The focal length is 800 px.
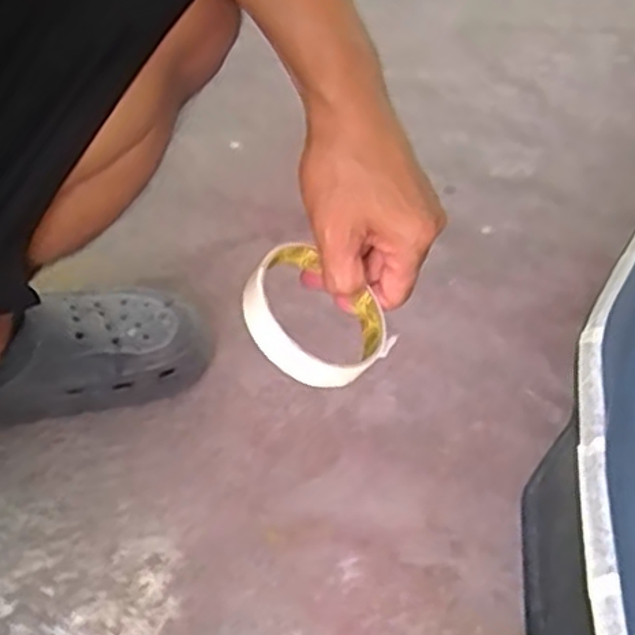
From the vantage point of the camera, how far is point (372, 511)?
2.041ft

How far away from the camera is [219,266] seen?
2.611 ft

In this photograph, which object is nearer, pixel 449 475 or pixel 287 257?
pixel 287 257

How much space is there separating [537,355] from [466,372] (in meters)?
0.070

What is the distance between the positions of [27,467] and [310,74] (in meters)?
0.398

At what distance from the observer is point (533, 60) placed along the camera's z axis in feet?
3.516

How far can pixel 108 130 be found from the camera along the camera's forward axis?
434 mm

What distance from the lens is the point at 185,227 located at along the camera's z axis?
0.816 m

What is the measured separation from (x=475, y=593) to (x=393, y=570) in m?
0.061

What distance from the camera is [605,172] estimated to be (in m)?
0.925

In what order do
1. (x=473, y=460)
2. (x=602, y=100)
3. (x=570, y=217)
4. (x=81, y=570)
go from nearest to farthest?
(x=81, y=570)
(x=473, y=460)
(x=570, y=217)
(x=602, y=100)

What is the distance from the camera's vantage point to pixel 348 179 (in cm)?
42.9

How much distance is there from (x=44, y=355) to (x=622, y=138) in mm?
720

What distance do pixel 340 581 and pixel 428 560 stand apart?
0.221ft

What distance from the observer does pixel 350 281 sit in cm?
44.6

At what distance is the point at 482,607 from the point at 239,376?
283 millimetres

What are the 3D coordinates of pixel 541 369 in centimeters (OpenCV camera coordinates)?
(20.1, 4.7, 72.1)

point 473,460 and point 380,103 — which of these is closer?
point 380,103

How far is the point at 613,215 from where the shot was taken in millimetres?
871

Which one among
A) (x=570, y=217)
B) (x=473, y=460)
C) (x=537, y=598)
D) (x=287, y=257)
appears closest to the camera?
(x=537, y=598)

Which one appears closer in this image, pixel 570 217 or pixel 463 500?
pixel 463 500

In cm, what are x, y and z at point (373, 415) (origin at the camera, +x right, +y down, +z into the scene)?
(4.7, 8.3, 68.2)

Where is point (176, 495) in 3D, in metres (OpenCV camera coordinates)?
(-0.110, 0.138, 0.626)
